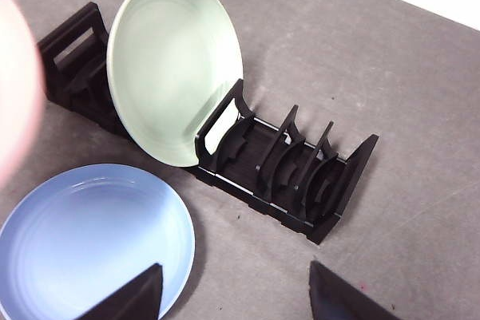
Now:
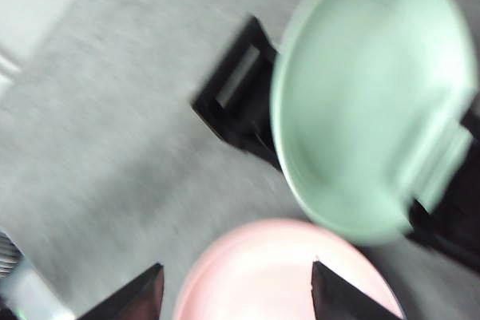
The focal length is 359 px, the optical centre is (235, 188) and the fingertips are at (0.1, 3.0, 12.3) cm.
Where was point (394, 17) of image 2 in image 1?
[196, 21]
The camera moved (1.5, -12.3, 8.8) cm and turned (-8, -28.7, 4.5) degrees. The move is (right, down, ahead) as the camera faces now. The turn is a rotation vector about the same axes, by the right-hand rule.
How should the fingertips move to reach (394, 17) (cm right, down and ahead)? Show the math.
In image 1: (196, 21)
Lens distortion: small
With the camera's turn undone = (196, 21) rotated by (8, 28.7, -4.5) degrees = (370, -63)
Parallax in y = -63 - 17 = -80 px
Pixels from centre = -63 - 188 = -251 px
Depth = (focal length · move down - pixels from centre · move ahead) / parallax = (359 · (-12.3) - (-251) · 8.8) / (-80) = (-4415.7 - (-2208.8)) / (-80) = -2206.9 / (-80) = 27.6 cm
Right of the camera = (x - centre x) · depth / focal length = (394 - 235) · 27.6 / 359 = 12.2 cm
Down from the camera = (y - centre y) · depth / focal length = (17 - 188) · 27.6 / 359 = -13.1 cm
Offset = (right, down, depth) - fingertips = (12.2, -13.1, 27.6) - (0.1, 3.0, 12.3) = (12.1, -16.1, 15.3) cm
Between the fingers? no
